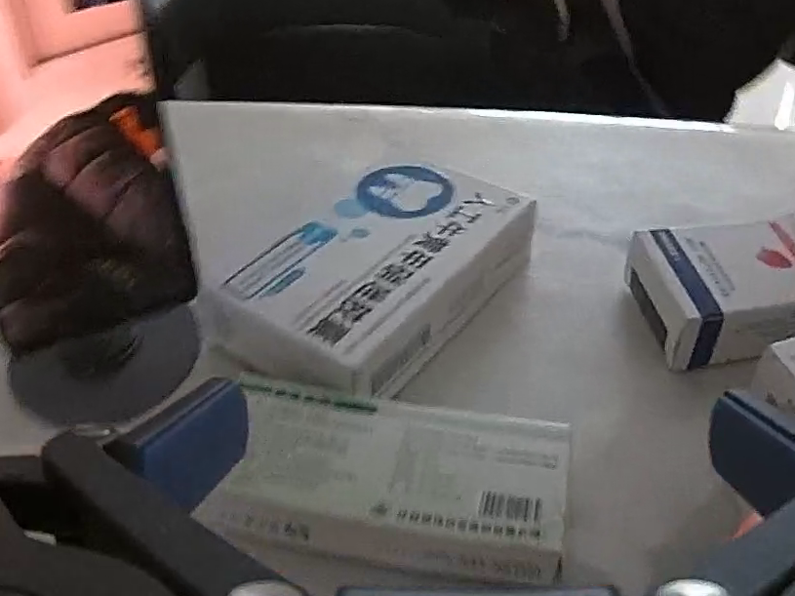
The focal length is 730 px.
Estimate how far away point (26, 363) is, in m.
0.256
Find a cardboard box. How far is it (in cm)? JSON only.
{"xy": [720, 292], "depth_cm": 27.7}
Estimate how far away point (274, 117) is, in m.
0.448
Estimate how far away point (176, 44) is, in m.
0.922
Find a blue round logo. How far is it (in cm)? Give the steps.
Position in the image: (406, 191)
Edges: (356, 191), (455, 191)
Apparent size = 455 − 356 = 99 px
Real size ≈ 4.4 cm
Depth = focal length × real size / apparent size = 730 × 4.4 / 99 = 32.4 cm
